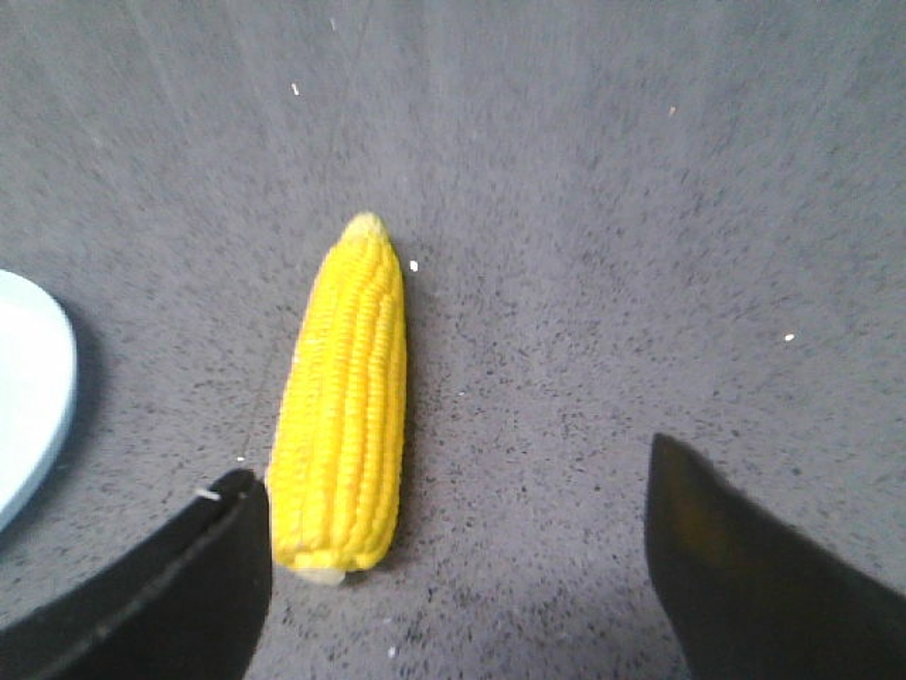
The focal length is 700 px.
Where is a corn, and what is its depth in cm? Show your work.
Location: (337, 442)
Opposite edges: (283, 394), (403, 403)
Size in the image = sqrt((403 - 283)^2 + (403 - 394)^2) = 120 px
True size ≈ 4.9 cm
Depth = focal length * true size / size in the image = 700 * 4.9 / 120 = 28.6 cm
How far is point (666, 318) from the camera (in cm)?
34.6
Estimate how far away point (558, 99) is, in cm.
45.9
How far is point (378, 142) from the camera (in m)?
0.44
